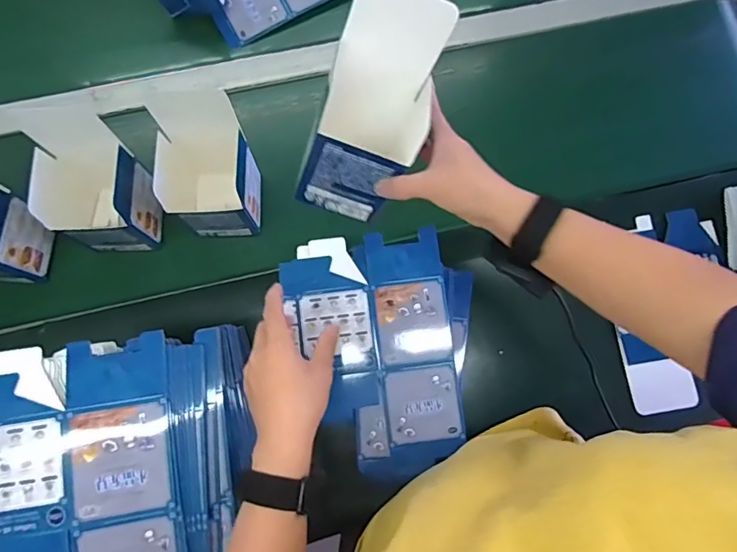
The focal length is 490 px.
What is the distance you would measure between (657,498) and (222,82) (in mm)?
629

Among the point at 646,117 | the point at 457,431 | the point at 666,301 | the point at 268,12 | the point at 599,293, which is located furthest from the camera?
the point at 646,117

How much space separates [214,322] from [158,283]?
82 millimetres

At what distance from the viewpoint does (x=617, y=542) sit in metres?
0.213

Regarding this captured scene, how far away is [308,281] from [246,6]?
1.285ft

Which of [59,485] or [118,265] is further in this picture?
[118,265]

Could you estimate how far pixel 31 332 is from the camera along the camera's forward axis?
1.858ft

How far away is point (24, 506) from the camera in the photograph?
1.257 ft

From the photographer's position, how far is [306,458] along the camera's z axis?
14.88 inches

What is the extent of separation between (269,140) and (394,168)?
0.266m

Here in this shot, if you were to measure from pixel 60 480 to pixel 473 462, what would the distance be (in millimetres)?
326

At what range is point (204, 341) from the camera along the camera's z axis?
1.455 ft

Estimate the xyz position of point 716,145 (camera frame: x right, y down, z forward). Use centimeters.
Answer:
(53.5, -20.1, 74.8)

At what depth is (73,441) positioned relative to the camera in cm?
39.4

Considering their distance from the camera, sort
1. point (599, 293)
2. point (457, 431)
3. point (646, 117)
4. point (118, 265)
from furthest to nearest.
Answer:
1. point (646, 117)
2. point (118, 265)
3. point (457, 431)
4. point (599, 293)

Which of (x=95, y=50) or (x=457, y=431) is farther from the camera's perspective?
(x=95, y=50)

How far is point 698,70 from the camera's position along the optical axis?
750 millimetres

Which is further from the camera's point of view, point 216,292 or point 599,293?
point 216,292

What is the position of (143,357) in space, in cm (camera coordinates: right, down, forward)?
(-19.3, 7.0, 41.7)

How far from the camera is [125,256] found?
58.3 cm

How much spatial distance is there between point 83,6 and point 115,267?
565 millimetres

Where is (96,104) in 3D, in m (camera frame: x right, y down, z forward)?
(-0.341, -0.215, 0.610)

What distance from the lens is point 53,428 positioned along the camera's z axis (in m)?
0.395
